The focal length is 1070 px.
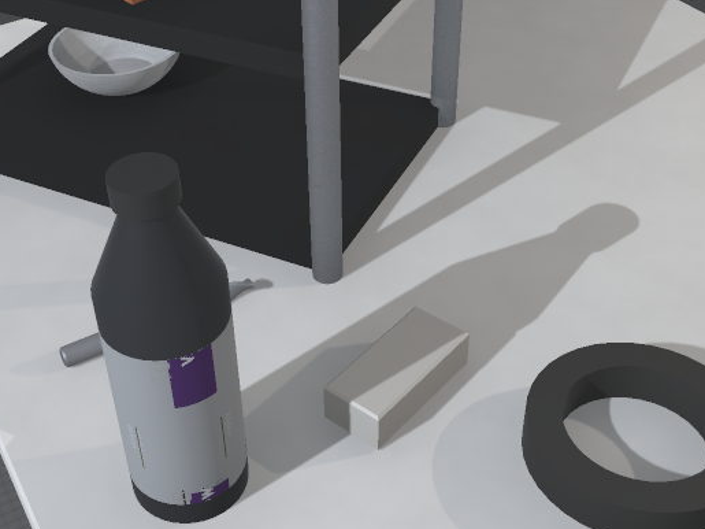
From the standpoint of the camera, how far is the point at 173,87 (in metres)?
0.820

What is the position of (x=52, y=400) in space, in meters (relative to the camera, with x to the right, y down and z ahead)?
(-0.168, 0.077, 0.592)

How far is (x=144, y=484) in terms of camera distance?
51.9 centimetres

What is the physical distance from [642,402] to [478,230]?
166 mm

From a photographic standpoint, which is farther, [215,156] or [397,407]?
[215,156]

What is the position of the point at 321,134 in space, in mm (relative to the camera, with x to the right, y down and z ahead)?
(-18, -72, 597)

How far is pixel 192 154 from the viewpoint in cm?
74.9

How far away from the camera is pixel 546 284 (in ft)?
2.185

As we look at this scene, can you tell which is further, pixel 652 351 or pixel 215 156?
pixel 215 156

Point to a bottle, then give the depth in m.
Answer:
(169, 347), 0.452 m

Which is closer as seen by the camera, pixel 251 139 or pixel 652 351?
pixel 652 351

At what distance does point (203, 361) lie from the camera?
0.466 m

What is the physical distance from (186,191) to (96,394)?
0.174 metres

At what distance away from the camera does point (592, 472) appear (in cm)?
52.6

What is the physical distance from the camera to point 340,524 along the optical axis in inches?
20.89

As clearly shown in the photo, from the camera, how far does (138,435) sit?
49.3cm

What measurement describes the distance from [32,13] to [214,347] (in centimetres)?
29.9

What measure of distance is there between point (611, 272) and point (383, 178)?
0.158 m

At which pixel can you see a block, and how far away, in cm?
(396, 377), 57.1 cm

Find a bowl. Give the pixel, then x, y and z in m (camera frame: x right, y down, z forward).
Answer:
(108, 60), at (-0.195, -0.163, 0.845)
